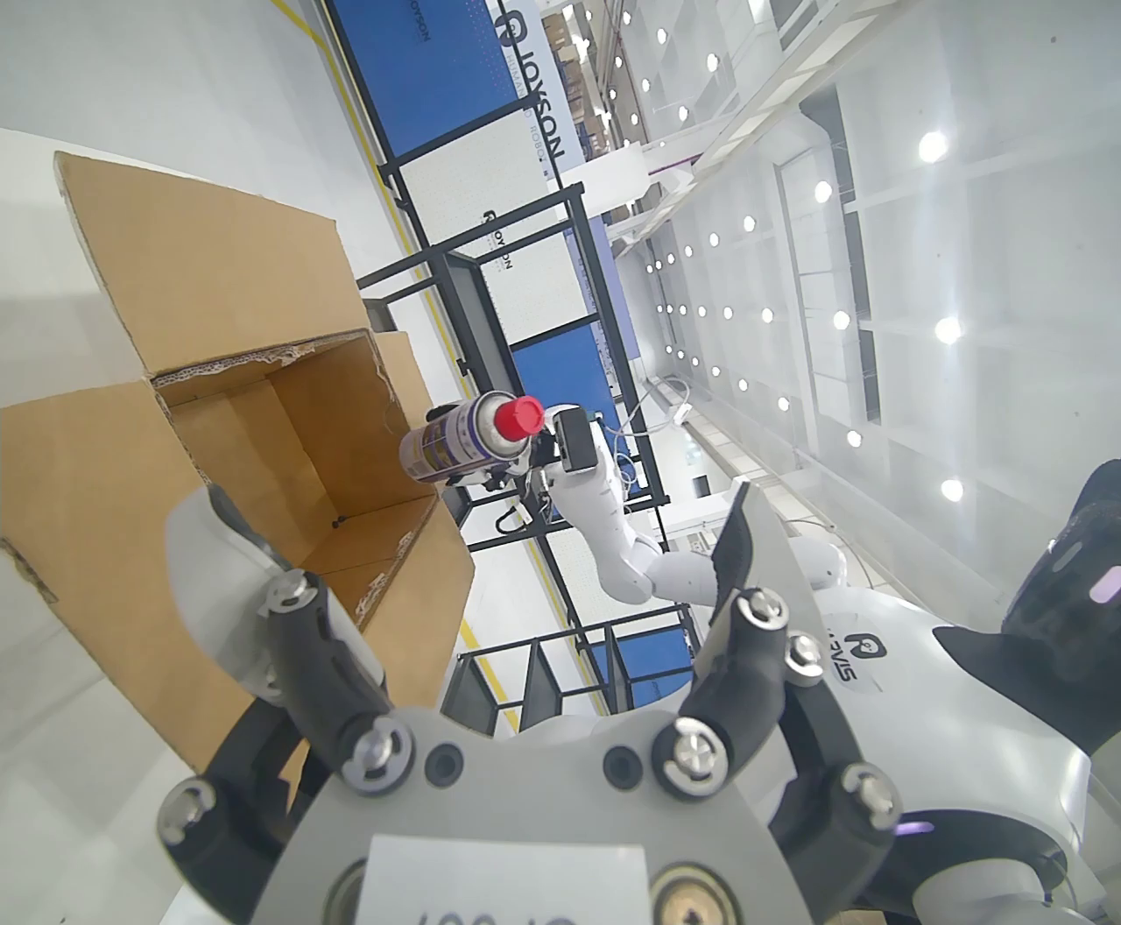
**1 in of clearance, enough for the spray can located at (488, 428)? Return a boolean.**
false

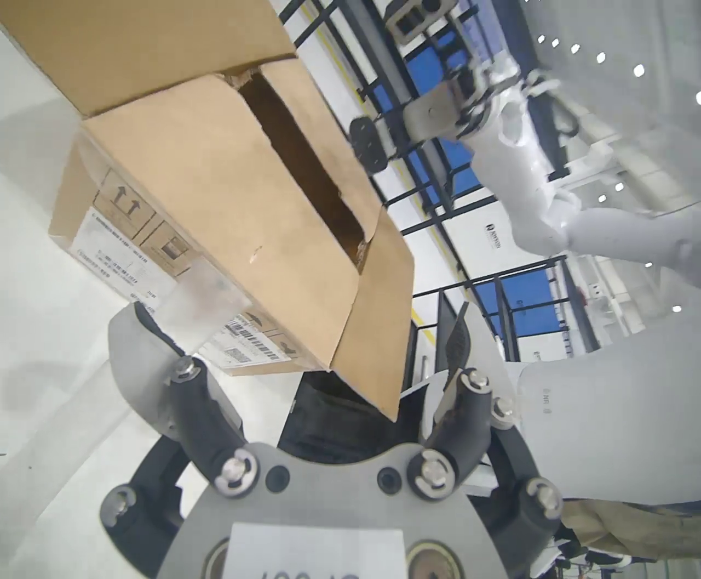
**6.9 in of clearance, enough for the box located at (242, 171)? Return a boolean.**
false

